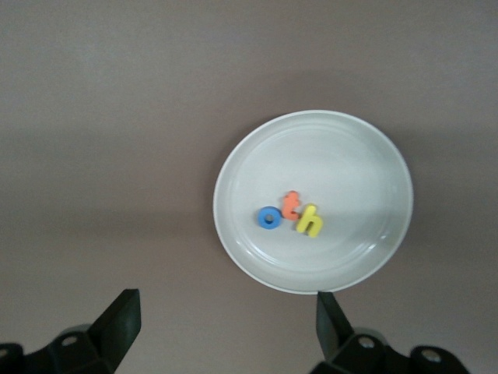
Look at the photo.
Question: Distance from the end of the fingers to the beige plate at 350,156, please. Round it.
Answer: 0.20 metres

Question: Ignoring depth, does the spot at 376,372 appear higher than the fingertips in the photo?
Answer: no

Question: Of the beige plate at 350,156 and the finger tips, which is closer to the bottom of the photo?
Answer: the finger tips

